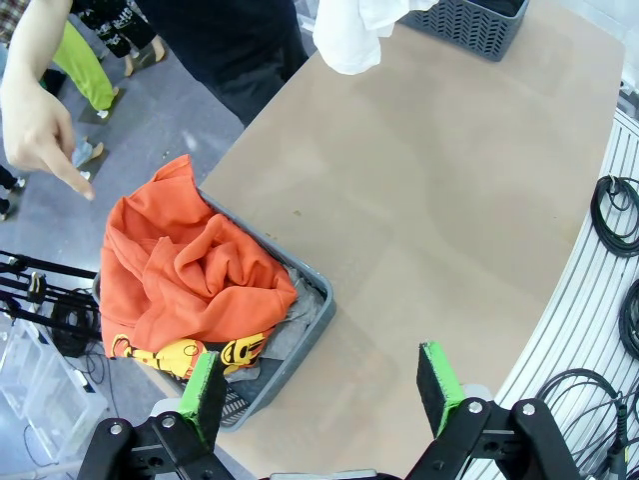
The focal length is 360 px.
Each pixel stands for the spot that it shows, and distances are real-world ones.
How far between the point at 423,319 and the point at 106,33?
7.939ft

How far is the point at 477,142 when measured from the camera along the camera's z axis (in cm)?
55.3

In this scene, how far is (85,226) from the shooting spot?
1762 millimetres

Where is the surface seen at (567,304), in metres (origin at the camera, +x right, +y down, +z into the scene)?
(0.481, 0.122, 0.576)

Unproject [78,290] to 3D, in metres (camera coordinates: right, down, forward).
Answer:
(-1.321, 0.270, 1.665)

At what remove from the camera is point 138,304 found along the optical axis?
414 mm

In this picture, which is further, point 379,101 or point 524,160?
point 379,101

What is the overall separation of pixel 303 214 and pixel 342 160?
113mm

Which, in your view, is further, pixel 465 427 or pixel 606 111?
pixel 606 111

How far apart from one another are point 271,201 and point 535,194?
438 millimetres

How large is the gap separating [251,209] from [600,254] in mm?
701

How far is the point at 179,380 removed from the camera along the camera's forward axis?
415 millimetres

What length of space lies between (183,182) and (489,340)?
0.49 meters

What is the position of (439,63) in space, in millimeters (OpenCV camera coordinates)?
(233, -343, 613)

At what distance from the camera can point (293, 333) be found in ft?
1.62

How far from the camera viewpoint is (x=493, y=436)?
8.7cm

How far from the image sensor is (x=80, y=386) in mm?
1364

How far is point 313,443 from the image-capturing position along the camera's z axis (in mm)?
469

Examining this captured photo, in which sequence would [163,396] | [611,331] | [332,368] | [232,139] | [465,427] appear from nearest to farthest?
[465,427]
[332,368]
[611,331]
[163,396]
[232,139]

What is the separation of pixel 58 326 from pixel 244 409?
3.963 ft

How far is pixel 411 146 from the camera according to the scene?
0.57 m

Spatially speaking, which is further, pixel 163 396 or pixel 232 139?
pixel 232 139

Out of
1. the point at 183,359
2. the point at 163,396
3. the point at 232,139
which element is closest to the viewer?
the point at 183,359
